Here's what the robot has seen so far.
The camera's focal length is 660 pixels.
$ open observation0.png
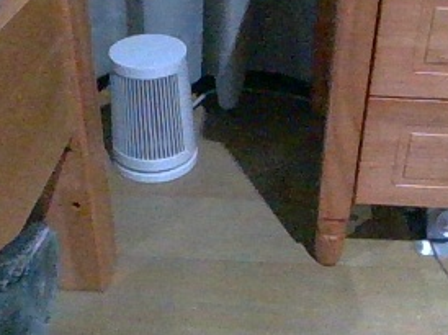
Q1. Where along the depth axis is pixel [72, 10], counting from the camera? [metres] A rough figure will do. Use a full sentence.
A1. From where the picture was taken, pixel [72, 10] is about 0.61 meters away.

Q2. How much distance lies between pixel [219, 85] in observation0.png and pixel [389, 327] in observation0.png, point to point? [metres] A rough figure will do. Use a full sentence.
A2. The direct distance between pixel [219, 85] in observation0.png and pixel [389, 327] in observation0.png works out to 0.52 meters.

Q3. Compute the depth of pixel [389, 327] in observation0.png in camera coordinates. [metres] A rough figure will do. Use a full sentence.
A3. Measured from the camera, pixel [389, 327] in observation0.png is 0.78 meters away.

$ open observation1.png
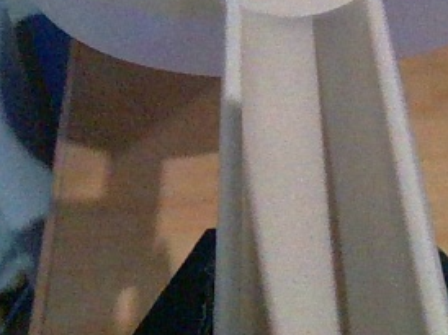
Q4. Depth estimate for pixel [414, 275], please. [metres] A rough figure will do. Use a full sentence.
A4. Pixel [414, 275] lies at roughly 0.08 meters from the camera.

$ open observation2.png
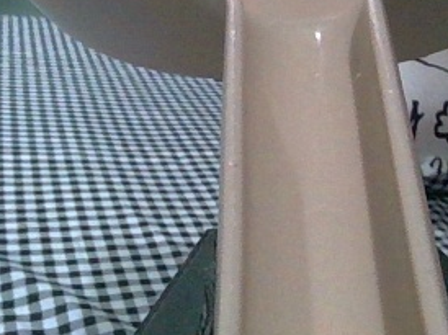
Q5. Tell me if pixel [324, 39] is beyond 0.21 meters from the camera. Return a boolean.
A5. false

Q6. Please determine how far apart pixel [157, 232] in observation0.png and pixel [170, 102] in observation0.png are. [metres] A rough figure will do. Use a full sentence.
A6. The estimated distance from pixel [170, 102] in observation0.png to pixel [157, 232] in observation0.png is 0.19 meters.

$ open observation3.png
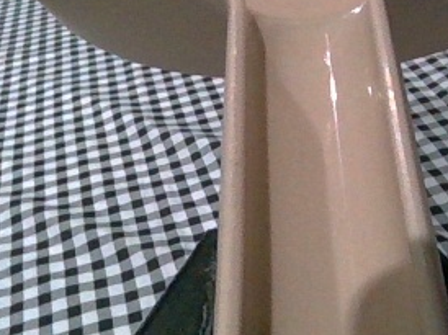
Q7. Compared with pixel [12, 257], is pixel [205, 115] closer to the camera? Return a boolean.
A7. false

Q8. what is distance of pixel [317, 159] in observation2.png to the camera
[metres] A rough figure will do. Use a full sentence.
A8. Pixel [317, 159] in observation2.png sits 0.11 meters from the camera.

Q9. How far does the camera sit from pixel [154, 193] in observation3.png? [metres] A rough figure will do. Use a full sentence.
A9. From where the picture was taken, pixel [154, 193] in observation3.png is about 0.59 meters away.

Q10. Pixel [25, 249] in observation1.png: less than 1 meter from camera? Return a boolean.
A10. true

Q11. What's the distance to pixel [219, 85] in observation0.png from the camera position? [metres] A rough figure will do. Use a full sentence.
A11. Pixel [219, 85] in observation0.png sits 1.12 meters from the camera.

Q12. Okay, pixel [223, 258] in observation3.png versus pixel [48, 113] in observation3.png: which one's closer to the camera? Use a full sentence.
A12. Of pixel [223, 258] in observation3.png and pixel [48, 113] in observation3.png, nearest the camera position is pixel [223, 258] in observation3.png.

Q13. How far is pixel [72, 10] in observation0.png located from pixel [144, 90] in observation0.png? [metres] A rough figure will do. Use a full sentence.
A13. As the crow flies, pixel [72, 10] in observation0.png to pixel [144, 90] in observation0.png is 0.32 meters.

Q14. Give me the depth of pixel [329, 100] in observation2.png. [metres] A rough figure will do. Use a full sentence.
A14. Relative to the camera, pixel [329, 100] in observation2.png sits at a depth of 0.12 meters.

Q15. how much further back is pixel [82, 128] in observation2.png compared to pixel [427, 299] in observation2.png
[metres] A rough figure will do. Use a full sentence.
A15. Taking pixel [427, 299] in observation2.png as the reference, pixel [82, 128] in observation2.png is farther away by 0.87 meters.

